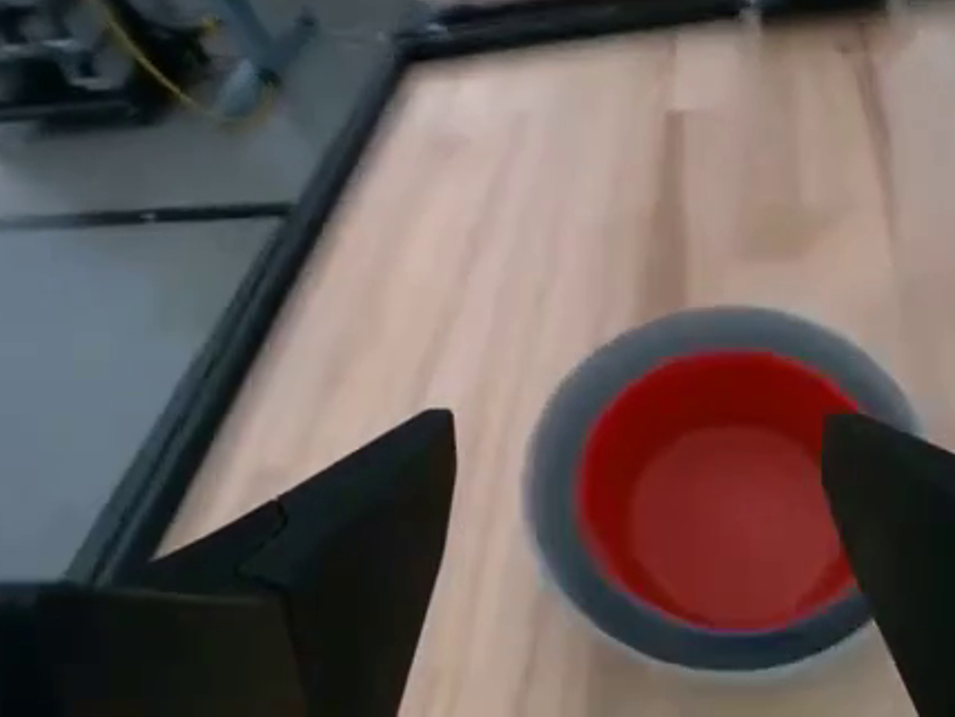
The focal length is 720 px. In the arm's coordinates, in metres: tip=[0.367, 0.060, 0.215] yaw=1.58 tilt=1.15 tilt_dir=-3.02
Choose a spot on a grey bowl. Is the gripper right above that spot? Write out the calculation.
Grey bowl: at (664, 637)
Where the gripper would land: below the image
Offset right in the image ≈ -0.020 m
Offset up in the image ≈ 0.034 m
Image right, in the arm's axes = (cos(yaw), sin(yaw)) = (cos(1.58), sin(1.58)) = (-0.009, 1.000)
Image up, in the arm's axes = (-sin(yaw), cos(yaw)) = (-1.000, -0.009)
Move = offset right × image right + offset up × image up = -0.020 × (-0.009, 1.000) + 0.034 × (-1.000, -0.009) = (-0.034, -0.020) m
New position = tip + move = (0.367, 0.060) + (-0.034, -0.020) = (0.333, 0.040) m
Length of the move = √((-0.034)² + (-0.020)²) = 0.039 m
Lined up (within 0.02 m)? 0.039 ≥ 0.02, so no
